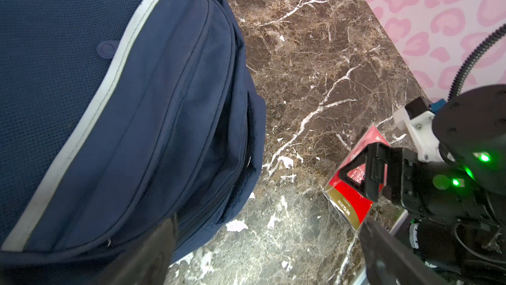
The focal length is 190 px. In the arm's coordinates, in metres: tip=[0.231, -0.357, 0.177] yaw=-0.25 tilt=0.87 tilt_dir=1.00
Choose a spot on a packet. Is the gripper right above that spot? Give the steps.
Packet: at (348, 200)
Spot straight below the gripper: (225, 211)
Offset right in the picture ~ 0.198 m
Offset up in the picture ~ 0.004 m
Picture right, in the arm's axes = (cos(yaw), sin(yaw)) = (cos(-0.25), sin(-0.25)) = (0.969, -0.247)
Picture up, in the arm's axes = (-sin(yaw), cos(yaw)) = (0.247, 0.969)
Move = offset right * picture right + offset up * picture up = 0.198 * (0.969, -0.247) + 0.004 * (0.247, 0.969) = (0.193, -0.045) m
New position = tip + move = (0.231, -0.357) + (0.193, -0.045) = (0.424, -0.402) m
Length of the move = sqrt(0.193**2 + (-0.045)**2) = 0.198 m
Lined up (within 0.02 m)? 0.198 >= 0.02, so no
